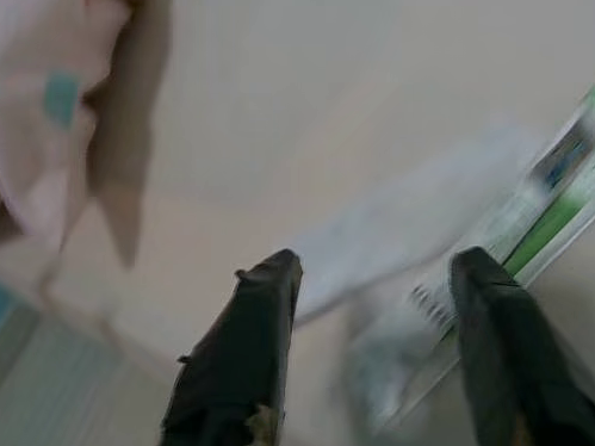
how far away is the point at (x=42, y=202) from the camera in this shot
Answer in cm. 23.0 cm.
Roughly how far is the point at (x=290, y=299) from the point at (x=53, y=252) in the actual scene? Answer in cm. I get 19.8 cm.
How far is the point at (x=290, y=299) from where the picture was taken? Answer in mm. I'd estimate 94 mm.
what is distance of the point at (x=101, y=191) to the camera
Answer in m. 0.252 m or so.
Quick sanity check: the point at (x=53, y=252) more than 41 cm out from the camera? no
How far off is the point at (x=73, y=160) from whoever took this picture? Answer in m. Estimated at 0.248 m.
